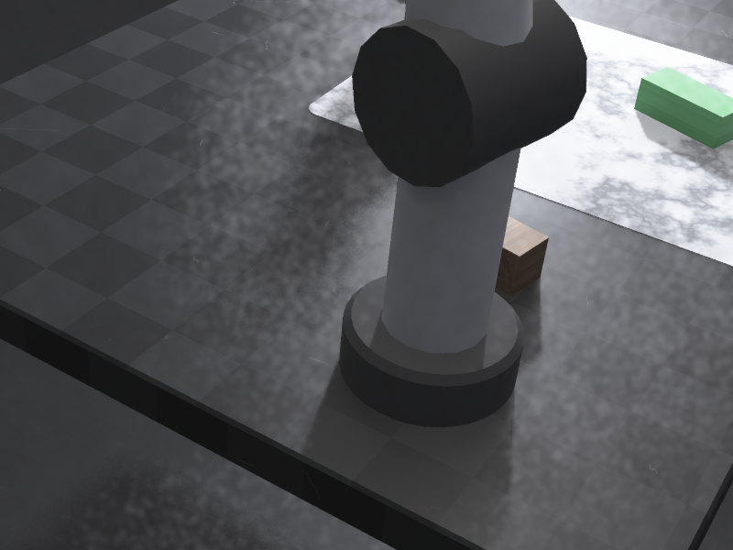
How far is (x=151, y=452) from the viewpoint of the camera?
1483mm

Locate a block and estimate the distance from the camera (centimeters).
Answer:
(686, 106), 84.6 centimeters

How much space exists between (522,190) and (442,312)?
235 mm

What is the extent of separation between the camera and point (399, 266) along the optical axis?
56.1cm

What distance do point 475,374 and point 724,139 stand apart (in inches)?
14.77

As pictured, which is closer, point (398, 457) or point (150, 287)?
point (398, 457)

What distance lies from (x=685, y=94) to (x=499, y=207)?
37.2 centimetres

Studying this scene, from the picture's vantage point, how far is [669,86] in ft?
2.819

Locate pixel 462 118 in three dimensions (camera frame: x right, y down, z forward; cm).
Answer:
(3.9, -6.4, 47.7)

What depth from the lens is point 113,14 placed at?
251.3cm

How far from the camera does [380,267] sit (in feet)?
2.270

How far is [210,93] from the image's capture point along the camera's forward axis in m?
0.847

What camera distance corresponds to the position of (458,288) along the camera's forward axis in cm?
55.5

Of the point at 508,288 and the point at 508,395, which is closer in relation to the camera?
the point at 508,395

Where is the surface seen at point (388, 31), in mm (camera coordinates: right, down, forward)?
(9, -102, 490)

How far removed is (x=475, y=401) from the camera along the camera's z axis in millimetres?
576

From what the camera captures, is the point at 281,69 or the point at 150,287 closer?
the point at 150,287

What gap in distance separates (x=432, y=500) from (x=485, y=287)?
0.104 meters
